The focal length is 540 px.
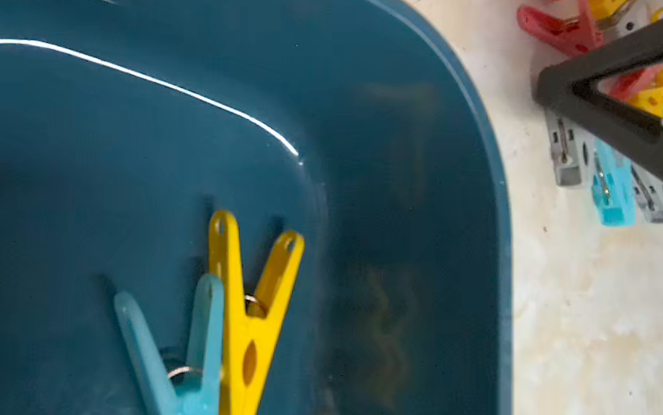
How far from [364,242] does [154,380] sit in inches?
3.05

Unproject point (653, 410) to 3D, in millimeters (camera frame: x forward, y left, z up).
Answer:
(338, -161, -96)

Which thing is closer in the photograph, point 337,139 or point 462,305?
point 462,305

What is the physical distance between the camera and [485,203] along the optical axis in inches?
6.15

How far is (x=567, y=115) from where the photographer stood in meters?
0.283

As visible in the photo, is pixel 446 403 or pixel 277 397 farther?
pixel 277 397

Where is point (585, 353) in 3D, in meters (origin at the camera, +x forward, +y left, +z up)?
(0.302, -0.116, -0.063)

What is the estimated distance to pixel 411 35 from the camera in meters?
0.139

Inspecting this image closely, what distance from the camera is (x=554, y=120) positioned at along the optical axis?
0.304 m

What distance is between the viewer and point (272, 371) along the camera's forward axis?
0.582 ft

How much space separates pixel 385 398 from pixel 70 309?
9.3 cm

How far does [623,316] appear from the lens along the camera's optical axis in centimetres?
32.9

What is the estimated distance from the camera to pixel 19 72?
12.8 cm

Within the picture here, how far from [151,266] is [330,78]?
7.3 centimetres

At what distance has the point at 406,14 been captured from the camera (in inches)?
5.36

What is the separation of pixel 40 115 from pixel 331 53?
0.265 feet

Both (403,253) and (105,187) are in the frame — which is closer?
(105,187)
